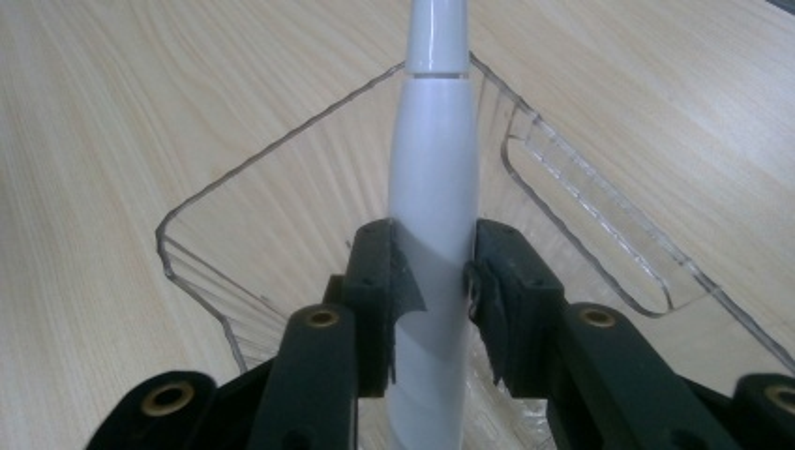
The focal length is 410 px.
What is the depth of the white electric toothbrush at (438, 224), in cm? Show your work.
True size ≈ 1.6 cm
Edge pixels: (396, 224), (473, 225)
Size in the image = sqrt((473 - 396)^2 + (225 - 224)^2) = 77 px
Depth = focal length * true size / size in the image = 410 * 1.6 / 77 = 8.5 cm
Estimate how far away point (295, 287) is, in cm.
20.2
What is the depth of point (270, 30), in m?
0.294
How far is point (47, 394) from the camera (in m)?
0.189
